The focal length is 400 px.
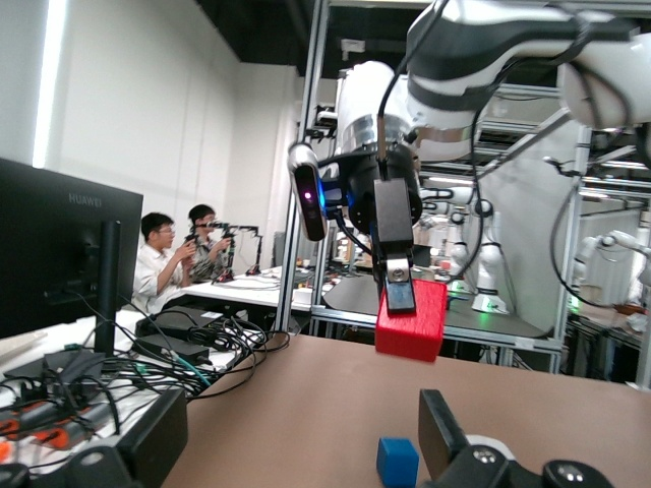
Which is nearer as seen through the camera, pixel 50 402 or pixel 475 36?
pixel 475 36

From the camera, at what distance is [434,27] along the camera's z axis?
389 millimetres

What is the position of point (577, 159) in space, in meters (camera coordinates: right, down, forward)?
(1.266, -0.455, 1.990)

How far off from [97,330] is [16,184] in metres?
0.335

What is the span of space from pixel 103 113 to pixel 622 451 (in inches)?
134.45

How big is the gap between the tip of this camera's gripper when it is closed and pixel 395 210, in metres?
0.223

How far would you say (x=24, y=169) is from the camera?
712 millimetres

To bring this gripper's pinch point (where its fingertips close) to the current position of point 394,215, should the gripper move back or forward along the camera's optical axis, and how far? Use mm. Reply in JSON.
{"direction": "forward", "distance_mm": 188}

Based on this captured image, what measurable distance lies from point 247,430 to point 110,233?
51.8 centimetres

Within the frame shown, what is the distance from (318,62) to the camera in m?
1.327

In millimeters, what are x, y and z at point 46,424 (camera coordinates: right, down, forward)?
(-428, 267, 593)

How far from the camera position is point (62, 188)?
31.47 inches

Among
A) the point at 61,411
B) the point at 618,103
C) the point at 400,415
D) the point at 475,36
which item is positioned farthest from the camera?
the point at 400,415

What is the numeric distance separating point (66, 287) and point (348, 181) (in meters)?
0.723

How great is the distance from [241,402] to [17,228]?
0.526 m

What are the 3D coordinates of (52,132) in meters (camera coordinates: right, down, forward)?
(-1.763, -0.739, 2.492)

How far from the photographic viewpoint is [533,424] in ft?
2.821

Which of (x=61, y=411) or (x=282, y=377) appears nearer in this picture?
(x=61, y=411)

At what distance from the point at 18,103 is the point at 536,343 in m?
3.231

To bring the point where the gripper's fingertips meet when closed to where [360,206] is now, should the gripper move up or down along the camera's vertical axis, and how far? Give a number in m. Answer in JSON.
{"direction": "up", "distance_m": 0.104}

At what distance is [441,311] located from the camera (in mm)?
376

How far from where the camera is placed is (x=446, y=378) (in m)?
1.108

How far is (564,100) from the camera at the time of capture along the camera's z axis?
18.79 inches

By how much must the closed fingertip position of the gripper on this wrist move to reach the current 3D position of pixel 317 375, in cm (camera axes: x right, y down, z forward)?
(-1.8, 26.5, 84.7)

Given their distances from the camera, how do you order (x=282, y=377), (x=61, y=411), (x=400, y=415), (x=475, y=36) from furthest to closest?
(x=282, y=377), (x=400, y=415), (x=61, y=411), (x=475, y=36)

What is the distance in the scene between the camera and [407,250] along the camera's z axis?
353 millimetres

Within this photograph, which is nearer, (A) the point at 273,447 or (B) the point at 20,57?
(A) the point at 273,447
